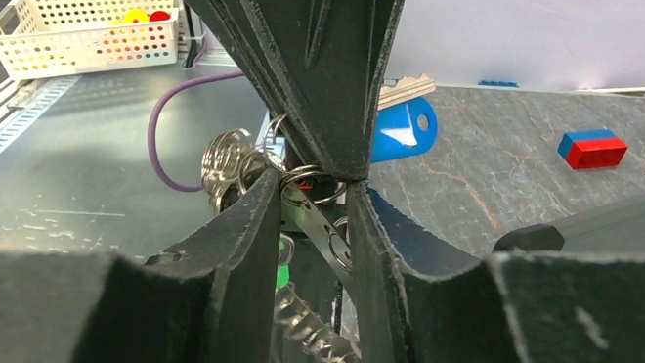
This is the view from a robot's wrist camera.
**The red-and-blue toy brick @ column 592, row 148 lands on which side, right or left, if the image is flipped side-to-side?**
Left

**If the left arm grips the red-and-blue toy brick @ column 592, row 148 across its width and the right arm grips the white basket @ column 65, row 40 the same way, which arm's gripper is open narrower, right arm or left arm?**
Left arm

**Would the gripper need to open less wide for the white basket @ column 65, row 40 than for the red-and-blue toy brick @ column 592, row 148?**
No

